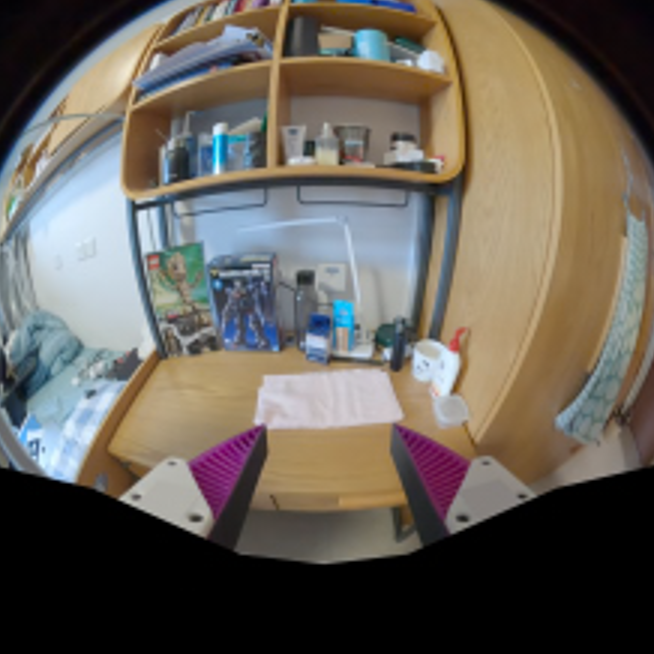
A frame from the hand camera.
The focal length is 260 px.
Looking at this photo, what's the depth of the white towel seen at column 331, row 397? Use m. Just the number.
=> 0.656
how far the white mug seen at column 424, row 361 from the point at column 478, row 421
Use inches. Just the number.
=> 8.9
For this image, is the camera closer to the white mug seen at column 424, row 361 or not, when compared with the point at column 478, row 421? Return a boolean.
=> False
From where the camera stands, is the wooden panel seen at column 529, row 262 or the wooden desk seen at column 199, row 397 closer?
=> wooden panel
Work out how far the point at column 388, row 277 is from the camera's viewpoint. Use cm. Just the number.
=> 88.9
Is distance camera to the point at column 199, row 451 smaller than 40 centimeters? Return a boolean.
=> False
